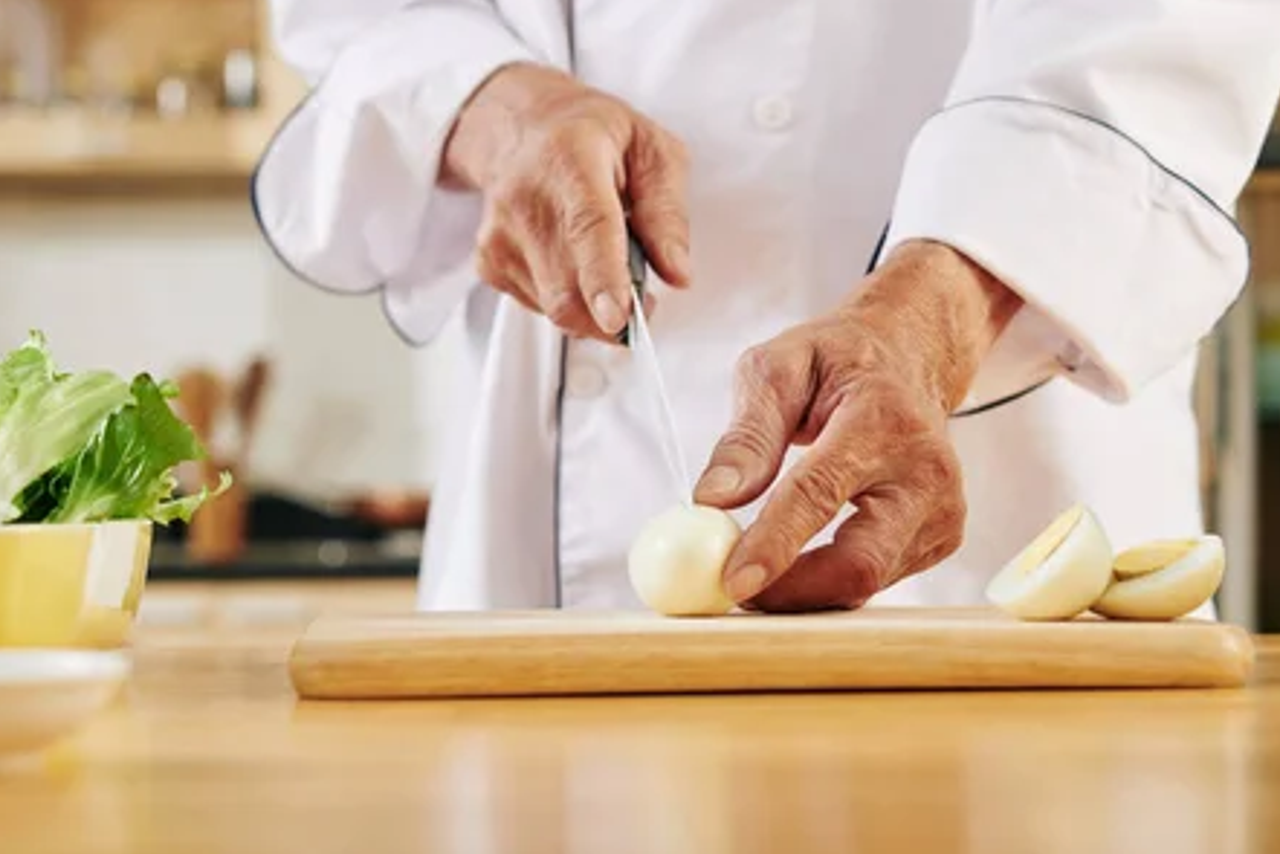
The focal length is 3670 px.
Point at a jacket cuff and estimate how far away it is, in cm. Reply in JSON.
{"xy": [1072, 244], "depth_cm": 156.6}
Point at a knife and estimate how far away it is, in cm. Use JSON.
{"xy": [650, 354], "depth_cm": 154.8}
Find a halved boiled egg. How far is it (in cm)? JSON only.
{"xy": [1165, 580], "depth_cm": 137.6}
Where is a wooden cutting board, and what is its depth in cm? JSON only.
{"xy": [751, 652], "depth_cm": 130.9}
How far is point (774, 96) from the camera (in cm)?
176.2
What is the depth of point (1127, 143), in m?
1.60
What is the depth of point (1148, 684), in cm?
132.5
